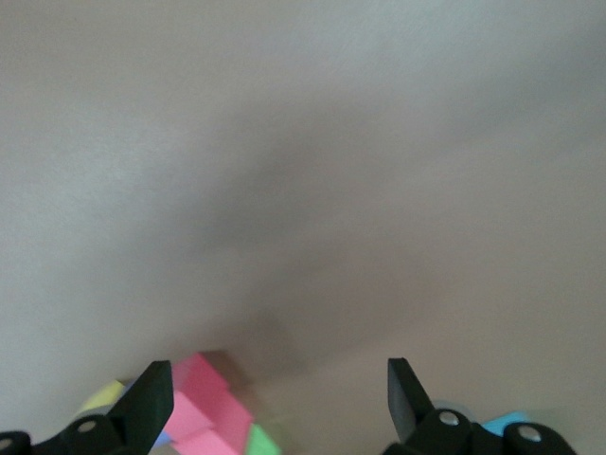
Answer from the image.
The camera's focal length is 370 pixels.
The spot at pixel (60, 128) has a depth from the camera of 344 mm.
Of the spot at pixel (7, 283) and the spot at pixel (237, 151), the more distant from the viewpoint is the spot at pixel (7, 283).
Ranking the spot at pixel (206, 79) and the spot at pixel (91, 338) by depth, the farther comes out as the spot at pixel (91, 338).
